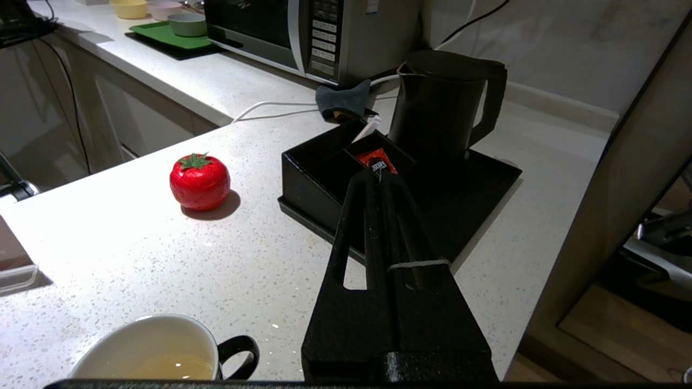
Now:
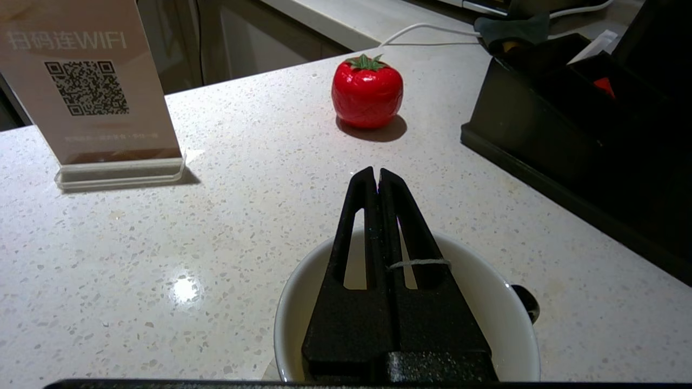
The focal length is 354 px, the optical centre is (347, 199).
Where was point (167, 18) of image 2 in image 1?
[38, 83]
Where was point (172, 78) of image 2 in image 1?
[52, 142]
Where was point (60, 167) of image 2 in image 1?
out of view
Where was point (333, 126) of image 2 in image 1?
[178, 210]
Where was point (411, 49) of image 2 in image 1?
[258, 123]
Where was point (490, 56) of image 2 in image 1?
[323, 122]
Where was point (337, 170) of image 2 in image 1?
[175, 251]
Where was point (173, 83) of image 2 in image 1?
[53, 148]
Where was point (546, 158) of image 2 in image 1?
[328, 221]
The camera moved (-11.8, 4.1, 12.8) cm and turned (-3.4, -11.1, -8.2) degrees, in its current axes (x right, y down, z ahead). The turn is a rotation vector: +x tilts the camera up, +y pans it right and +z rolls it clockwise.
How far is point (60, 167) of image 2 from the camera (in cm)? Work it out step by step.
Same point in image 1: out of view, so can't triangulate
Depth by eye ≈ 30.0 cm
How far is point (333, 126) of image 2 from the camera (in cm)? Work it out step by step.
Same point in image 1: (178, 210)
Lens distortion: small
With the camera's turn undone = (178, 210) rotated by (3.4, 11.1, 8.2) degrees = (257, 171)
Shift in x = 257 - 333 = -76 px
Pixels from centre = 257 - 347 = -90 px
Depth = (focal length × move right - pixels from centre × move ahead) / shift = (354 × (-11.8) - (-90) × 12.8) / (-76) = (-4177.2 - (-1152)) / (-76) = -3025.2 / (-76) = 39.8 cm
